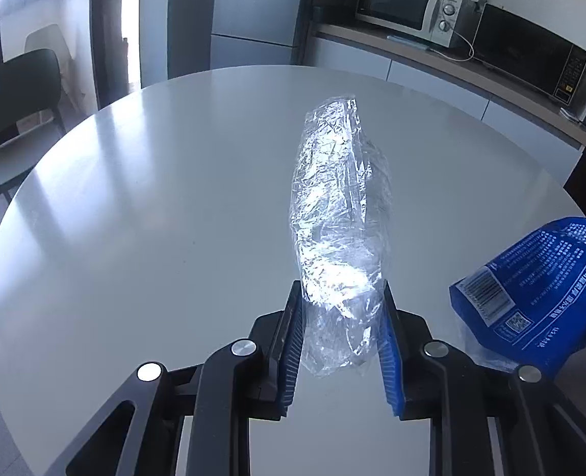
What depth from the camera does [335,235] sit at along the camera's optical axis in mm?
121

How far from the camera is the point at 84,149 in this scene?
0.328m

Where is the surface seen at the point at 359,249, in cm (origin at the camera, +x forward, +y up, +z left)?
(11.6, -0.5, -2.5)

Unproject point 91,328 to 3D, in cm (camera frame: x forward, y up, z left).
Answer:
(18.3, -6.6, 14.6)

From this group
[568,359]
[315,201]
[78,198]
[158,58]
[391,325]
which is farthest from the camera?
[158,58]

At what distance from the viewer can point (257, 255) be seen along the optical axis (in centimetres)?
24.3

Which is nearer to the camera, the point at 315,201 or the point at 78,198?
the point at 315,201

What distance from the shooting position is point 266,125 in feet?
1.283

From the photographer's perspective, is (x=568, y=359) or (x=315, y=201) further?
(x=568, y=359)

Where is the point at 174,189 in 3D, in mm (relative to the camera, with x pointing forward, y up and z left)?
(289, 45, 117)

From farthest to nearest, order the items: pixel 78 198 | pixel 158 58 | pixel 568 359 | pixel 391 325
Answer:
pixel 158 58 → pixel 78 198 → pixel 568 359 → pixel 391 325

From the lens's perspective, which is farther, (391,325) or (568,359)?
(568,359)

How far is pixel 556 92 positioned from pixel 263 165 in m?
1.159

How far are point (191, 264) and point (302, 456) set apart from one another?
15.6 centimetres

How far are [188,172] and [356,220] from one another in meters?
0.241

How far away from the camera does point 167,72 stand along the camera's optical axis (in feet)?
4.527

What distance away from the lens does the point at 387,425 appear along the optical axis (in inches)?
6.22

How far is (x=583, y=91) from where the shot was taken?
2.208ft

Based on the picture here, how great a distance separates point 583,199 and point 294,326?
64.59 inches

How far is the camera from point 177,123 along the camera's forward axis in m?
0.380

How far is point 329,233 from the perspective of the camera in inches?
4.82

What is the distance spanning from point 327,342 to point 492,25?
134.2 cm

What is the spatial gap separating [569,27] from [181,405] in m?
1.603
